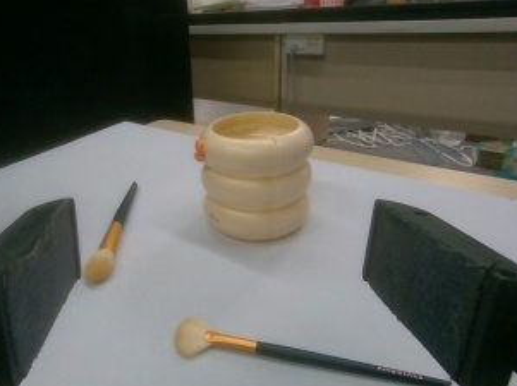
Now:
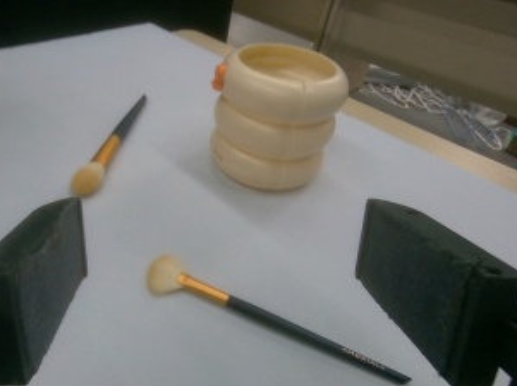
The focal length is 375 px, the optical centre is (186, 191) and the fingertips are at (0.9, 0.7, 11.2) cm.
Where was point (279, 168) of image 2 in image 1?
[271, 218]
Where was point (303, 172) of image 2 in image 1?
[294, 216]
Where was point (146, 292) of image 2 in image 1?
[178, 357]
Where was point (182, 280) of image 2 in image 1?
[209, 338]
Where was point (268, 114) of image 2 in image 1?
[250, 171]
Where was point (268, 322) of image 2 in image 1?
[302, 360]
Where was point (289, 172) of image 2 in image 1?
[282, 219]
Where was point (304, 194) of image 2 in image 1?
[301, 237]
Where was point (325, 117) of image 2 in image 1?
[300, 163]
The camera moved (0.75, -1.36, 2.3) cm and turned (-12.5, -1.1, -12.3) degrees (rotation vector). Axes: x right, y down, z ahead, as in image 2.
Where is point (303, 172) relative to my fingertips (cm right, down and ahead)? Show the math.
Same point in image 1: (294, 216)
Lens distortion: small
Without the rotation = (294, 216) rotated by (12.5, 1.1, 12.3) degrees = (303, 158)
Parallax in y = 158 - 172 = -14 px
Pixels from centre = 158 - 191 = -33 px
Depth = (focal length · move down - pixels from centre · move ahead) / parallax = (375 · (-1.36) - (-33) · 2.3) / (-14) = (-510 - (-75.9)) / (-14) = -434.1 / (-14) = 31.0 cm
Right of the camera = (x - centre x) · depth / focal length = (303 - 186) · 31.0 / 375 = 9.7 cm
Down from the camera = (y - centre y) · depth / focal length = (172 - 191) · 31.0 / 375 = -1.6 cm
From the fingertips = (right, down, depth) - fingertips = (9.7, -1.6, 31.0) - (0.9, 0.7, 11.2) = (8.8, -2.3, 19.8) cm
Would closing now pinch that exact spot? no
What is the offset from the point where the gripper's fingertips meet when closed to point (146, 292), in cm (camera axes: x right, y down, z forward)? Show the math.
Same point in image 1: (178, 357)
Lens distortion: small
Without the rotation = (178, 357) rotated by (12.5, 1.1, 12.3) degrees = (161, 263)
Parallax in y = 263 - 292 = -29 px
Pixels from centre = 263 - 191 = 72 px
Depth = (focal length · move down - pixels from centre · move ahead) / parallax = (375 · (-1.36) - 72 · 2.3) / (-29) = (-510 - 165.6) / (-29) = -675.6 / (-29) = 23.3 cm
Right of the camera = (x - centre x) · depth / focal length = (146 - 186) · 23.3 / 375 = -2.5 cm
Down from the camera = (y - centre y) · depth / focal length = (292 - 191) · 23.3 / 375 = 6.3 cm
From the fingertips = (right, down, depth) - fingertips = (-2.5, 6.3, 23.3) - (0.9, 0.7, 11.2) = (-3.4, 5.6, 12.1) cm
Would closing now pinch that exact spot? no
